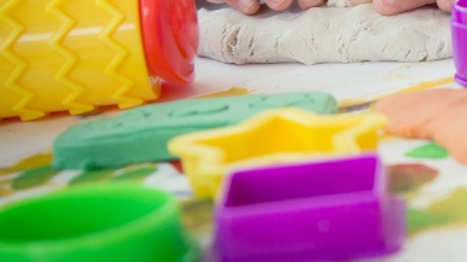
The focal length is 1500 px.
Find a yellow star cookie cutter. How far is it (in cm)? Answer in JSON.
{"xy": [272, 143], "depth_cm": 48.5}
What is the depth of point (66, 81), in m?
0.561
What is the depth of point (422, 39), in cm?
61.6
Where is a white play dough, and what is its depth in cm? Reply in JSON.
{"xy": [325, 35], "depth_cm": 62.3}
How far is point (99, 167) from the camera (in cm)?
50.5
